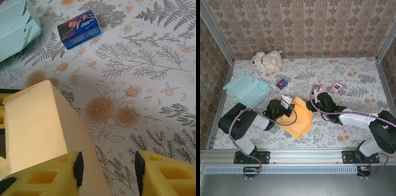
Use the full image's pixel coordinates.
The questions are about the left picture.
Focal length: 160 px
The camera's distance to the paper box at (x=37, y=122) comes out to 11.7 centimetres.
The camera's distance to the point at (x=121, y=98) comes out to 22.2 centimetres.
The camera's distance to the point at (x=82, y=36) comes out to 29.2 centimetres.
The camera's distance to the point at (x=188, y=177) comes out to 6.1 centimetres.
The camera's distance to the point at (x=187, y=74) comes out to 20.6 centimetres.
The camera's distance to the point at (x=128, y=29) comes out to 28.4 centimetres.
